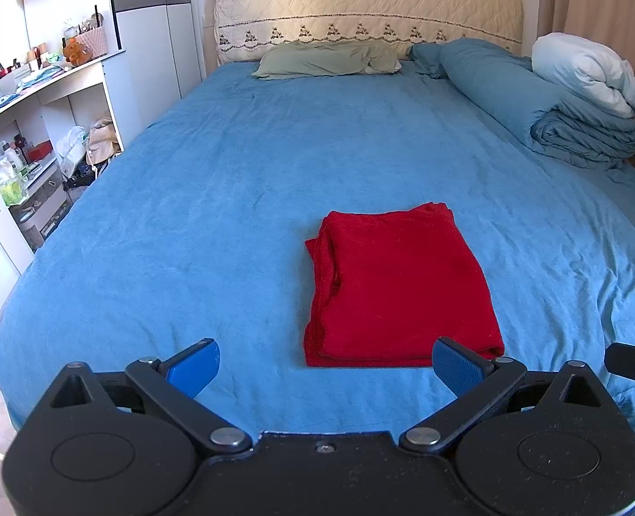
For this image, determine the depth of the rolled blue duvet at column 552, row 109. (in cm)
65.3 cm

The red garment at column 396, row 286 — depth, in cm?
40.3 cm

How far into the scene is the green pillow at column 325, row 60, counting from the camera, in cm?
128.5 cm

Order the point at column 294, row 29 and the blue bed sheet at column 197, row 224 by distance to the camera: which is closest?
the blue bed sheet at column 197, row 224

